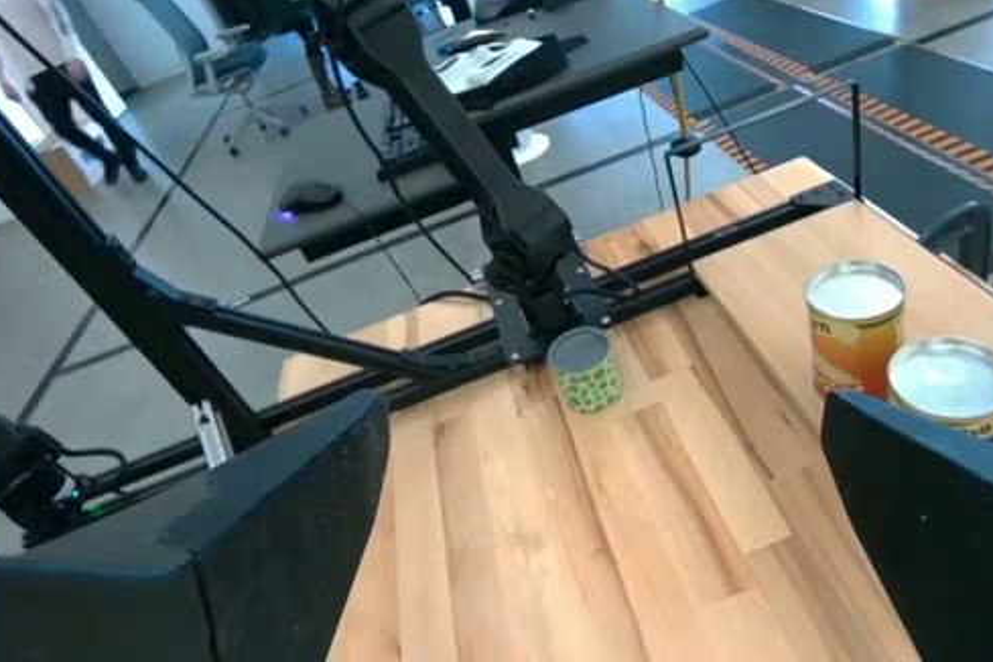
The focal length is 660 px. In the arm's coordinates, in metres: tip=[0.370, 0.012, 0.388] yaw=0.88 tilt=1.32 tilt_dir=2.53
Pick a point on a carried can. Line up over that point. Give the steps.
Carried can: at (949, 374)
Going straight down, the gripper lands: below the image
Gap right in the image ≈ 0.170 m
Gap up in the image ≈ 0.225 m
Image right, in the arm's axes = (cos(yaw), sin(yaw)) = (cos(0.88), sin(0.88)) = (0.637, 0.771)
Image up, in the arm's axes = (-sin(yaw), cos(yaw)) = (-0.771, 0.637)
Move = gap right × image right + gap up × image up = 0.170 × (0.637, 0.771) + 0.225 × (-0.771, 0.637) = (-0.065, 0.274) m
Target = tip + move = (0.370, 0.012) + (-0.065, 0.274) = (0.305, 0.286) m
Length of the move = √((-0.065)² + 0.274²) = 0.282 m
Already lined up (within 0.02 m)? 0.282 ≥ 0.02, so no
